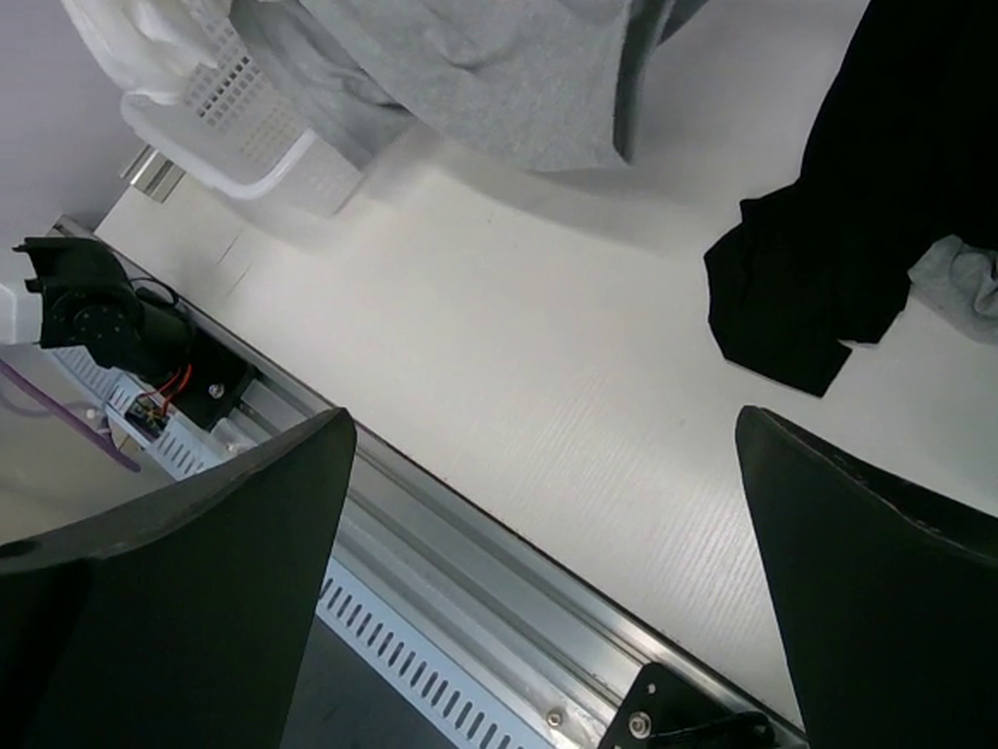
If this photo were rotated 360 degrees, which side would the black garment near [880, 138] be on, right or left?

right

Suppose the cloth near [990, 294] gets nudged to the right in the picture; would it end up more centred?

no

